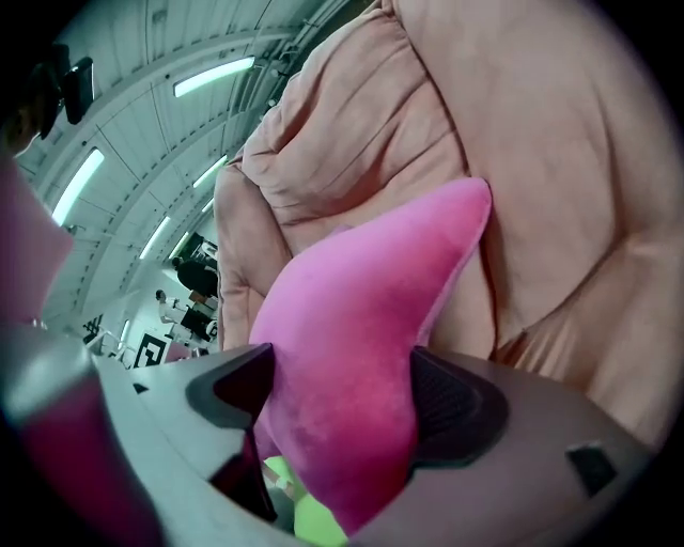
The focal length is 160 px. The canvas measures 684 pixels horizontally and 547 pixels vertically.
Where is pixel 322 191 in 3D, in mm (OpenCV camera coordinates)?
(-31, -117, 228)

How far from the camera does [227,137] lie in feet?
9.482

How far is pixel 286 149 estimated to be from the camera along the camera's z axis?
200mm

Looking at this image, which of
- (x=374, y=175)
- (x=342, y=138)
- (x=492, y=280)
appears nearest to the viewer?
(x=492, y=280)

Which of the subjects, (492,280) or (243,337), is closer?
(492,280)

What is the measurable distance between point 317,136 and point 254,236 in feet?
0.758

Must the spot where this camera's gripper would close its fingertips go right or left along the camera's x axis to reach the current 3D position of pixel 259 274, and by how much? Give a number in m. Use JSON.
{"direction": "left", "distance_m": 0.170}

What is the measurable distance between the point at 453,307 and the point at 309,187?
25.1cm

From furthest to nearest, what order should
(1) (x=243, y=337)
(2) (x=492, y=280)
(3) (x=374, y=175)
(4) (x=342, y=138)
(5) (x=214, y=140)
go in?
(5) (x=214, y=140)
(1) (x=243, y=337)
(3) (x=374, y=175)
(4) (x=342, y=138)
(2) (x=492, y=280)

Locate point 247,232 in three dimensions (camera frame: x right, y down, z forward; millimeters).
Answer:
(-201, -78, 306)

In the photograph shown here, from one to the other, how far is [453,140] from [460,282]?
0.146 metres

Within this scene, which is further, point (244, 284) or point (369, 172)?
point (244, 284)

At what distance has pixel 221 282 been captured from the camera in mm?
322

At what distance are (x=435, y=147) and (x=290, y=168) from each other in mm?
198

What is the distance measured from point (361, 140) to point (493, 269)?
7.52 inches

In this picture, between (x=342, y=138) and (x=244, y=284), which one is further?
(x=244, y=284)

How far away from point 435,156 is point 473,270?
12.3 cm

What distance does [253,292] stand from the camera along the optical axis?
1.075 feet

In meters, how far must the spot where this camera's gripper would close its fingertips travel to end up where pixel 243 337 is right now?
0.288

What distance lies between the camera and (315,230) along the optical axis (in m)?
0.295

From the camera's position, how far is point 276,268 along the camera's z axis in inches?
12.81

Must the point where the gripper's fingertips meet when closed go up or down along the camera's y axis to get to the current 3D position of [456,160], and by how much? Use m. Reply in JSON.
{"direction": "up", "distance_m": 0.159}

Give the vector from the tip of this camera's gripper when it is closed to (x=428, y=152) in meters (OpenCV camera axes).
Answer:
(0.095, -0.174, 0.026)

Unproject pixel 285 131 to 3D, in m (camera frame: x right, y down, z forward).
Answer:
(-0.079, -0.192, 0.178)

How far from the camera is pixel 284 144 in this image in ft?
0.653

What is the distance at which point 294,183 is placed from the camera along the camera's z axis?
0.761 feet

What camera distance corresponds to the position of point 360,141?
15.5 cm
